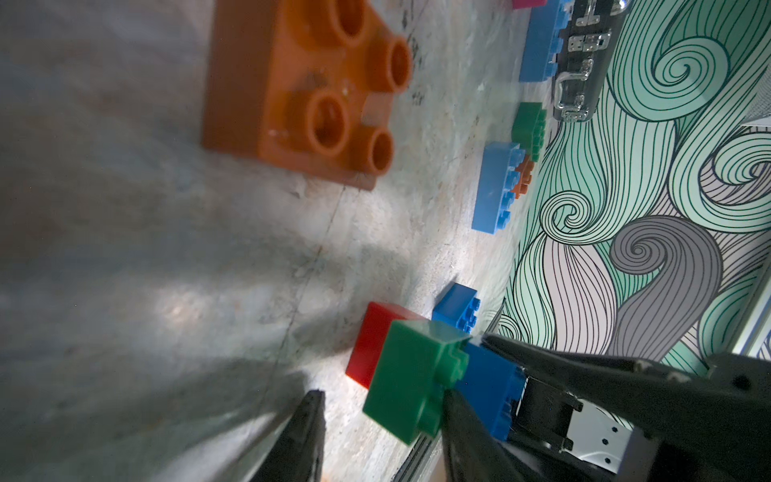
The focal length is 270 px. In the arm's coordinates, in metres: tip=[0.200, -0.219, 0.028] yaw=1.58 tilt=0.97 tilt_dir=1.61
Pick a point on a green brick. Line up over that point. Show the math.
Green brick: pixel (528, 131)
Where the gripper would land: (380, 398)
Gap right in the picture ≈ 0.264 m
Gap up in the picture ≈ 0.068 m
Picture right, in the arm's axes = (cos(yaw), sin(yaw)) = (cos(1.58), sin(1.58)) = (-0.009, 1.000)
Picture up, in the arm's axes = (-sin(yaw), cos(yaw)) = (-1.000, -0.009)
Move = gap right × picture right + gap up × picture up = 0.264 × (-0.009, 1.000) + 0.068 × (-1.000, -0.009) = (-0.070, 0.263) m
New position = tip + move = (0.200, -0.219) + (-0.070, 0.263) = (0.130, 0.044) m
Length of the move = √((-0.070)² + 0.263²) = 0.272 m
Lined up before the move (within 0.02 m)? 0.272 ≥ 0.02, so no
